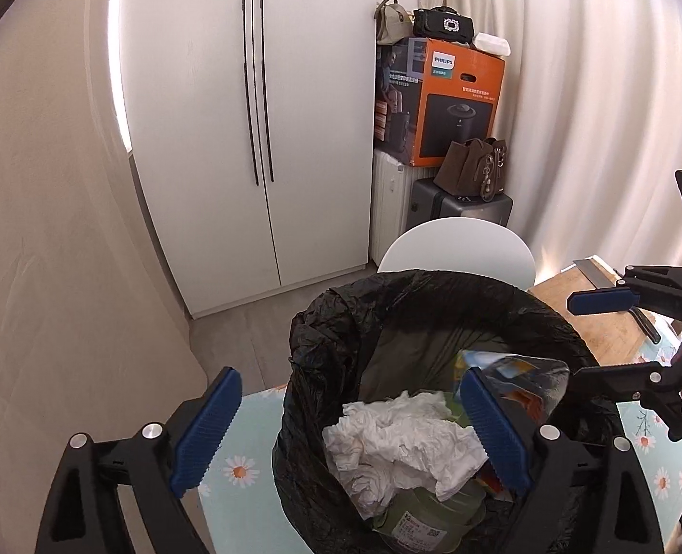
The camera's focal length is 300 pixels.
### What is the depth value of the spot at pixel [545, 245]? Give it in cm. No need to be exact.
100

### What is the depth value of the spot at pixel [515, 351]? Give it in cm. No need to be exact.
24

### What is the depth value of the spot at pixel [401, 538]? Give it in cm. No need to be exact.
16

